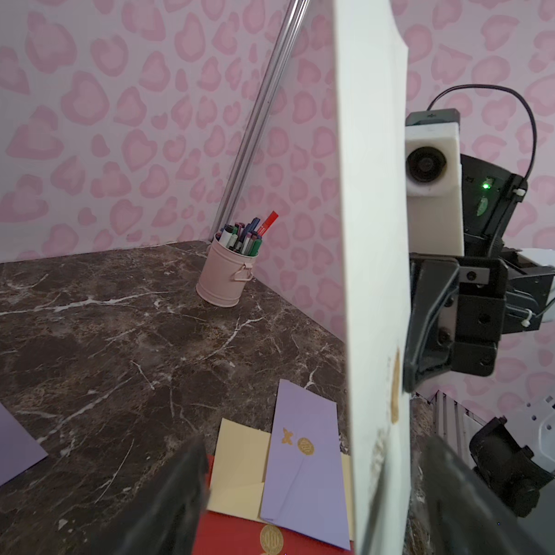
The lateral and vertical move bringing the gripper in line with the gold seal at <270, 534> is 0.05m left and 0.29m down.
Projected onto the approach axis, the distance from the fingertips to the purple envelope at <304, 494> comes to 0.16m.
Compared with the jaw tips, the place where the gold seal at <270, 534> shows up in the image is lower.
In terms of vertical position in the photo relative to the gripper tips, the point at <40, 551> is further down.
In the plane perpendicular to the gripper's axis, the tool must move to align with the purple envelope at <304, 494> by 0.01m left and 0.30m down.
